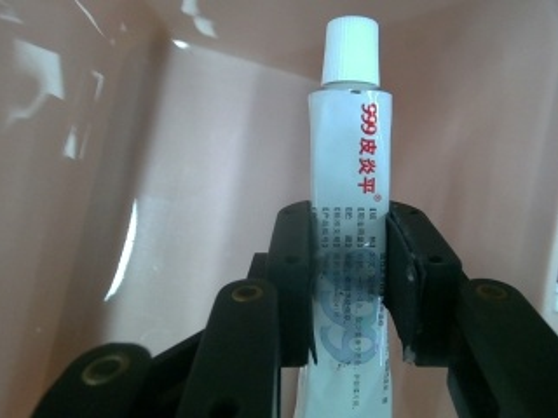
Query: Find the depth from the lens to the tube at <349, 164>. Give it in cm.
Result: Looks like 9.5 centimeters.
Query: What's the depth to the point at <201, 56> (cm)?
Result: Maybe 19.8 centimeters.
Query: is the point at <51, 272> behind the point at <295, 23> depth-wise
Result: Yes
